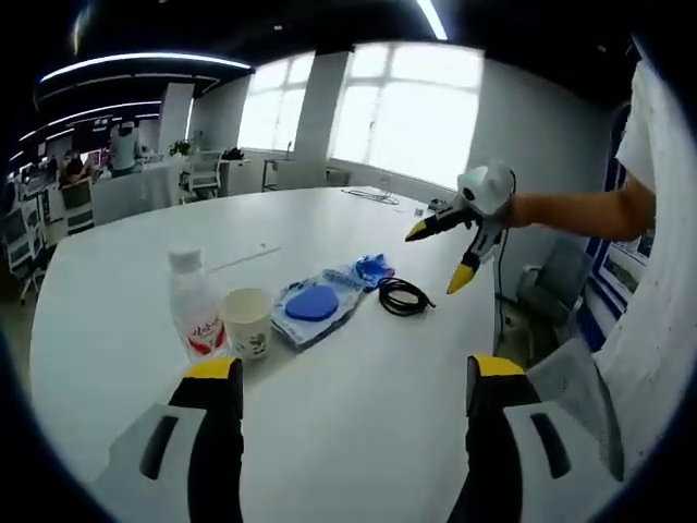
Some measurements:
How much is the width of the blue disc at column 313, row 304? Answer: 8.8 centimeters
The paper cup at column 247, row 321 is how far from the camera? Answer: 23.6 centimeters
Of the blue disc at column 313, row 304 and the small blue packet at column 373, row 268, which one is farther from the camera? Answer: the small blue packet
